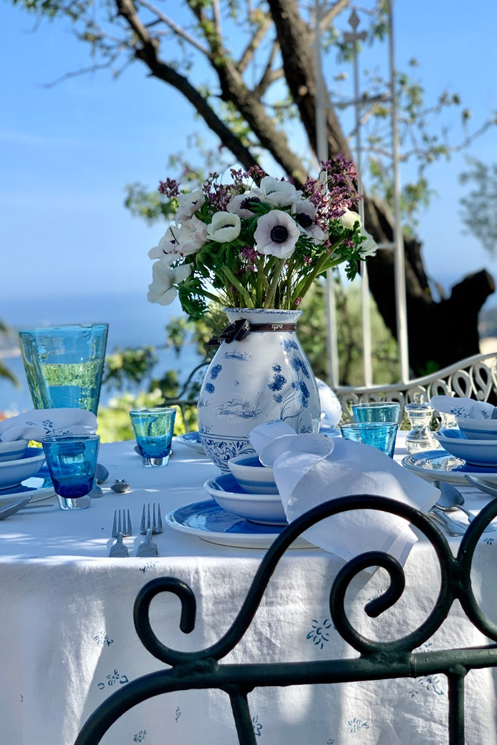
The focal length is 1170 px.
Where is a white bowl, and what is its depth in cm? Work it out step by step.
Position in the image: (246, 501)
Edge pixels: (205, 483), (285, 519)
Apparent size = √((285 − 205)² + (519 − 483)²) = 88 px
Real size ≈ 12.3 cm
Distance = focal length × real size ÷ apparent size = 1170 × 12.3 ÷ 88 = 163.5 cm
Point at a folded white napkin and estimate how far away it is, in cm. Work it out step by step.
Position in the image: (342, 477)
Edge pixels: (250, 434), (417, 539)
Apparent size = √((417 − 250)² + (539 − 434)²) = 197 px
Real size ≈ 26.1 cm
Distance = focal length × real size ÷ apparent size = 1170 × 26.1 ÷ 197 = 155.0 cm
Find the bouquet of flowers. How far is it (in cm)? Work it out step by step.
Position in the image: (258, 238)
Edge pixels: (152, 267), (358, 213)
Apparent size = √((358 − 152)² + (267 − 213)²) = 213 px
Real size ≈ 36.8 cm
Distance = focal length × real size ÷ apparent size = 1170 × 36.8 ÷ 213 = 202.1 cm
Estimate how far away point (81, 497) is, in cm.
187.3
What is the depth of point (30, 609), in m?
1.507
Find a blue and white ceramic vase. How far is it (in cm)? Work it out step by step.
Position in the image: (256, 383)
Edge pixels: (219, 466), (289, 311)
Apparent size = √((289 − 219)² + (466 − 311)²) = 170 px
Real size ≈ 28.8 cm
Distance = focal length × real size ÷ apparent size = 1170 × 28.8 ÷ 170 = 198.2 cm
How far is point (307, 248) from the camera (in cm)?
201.6
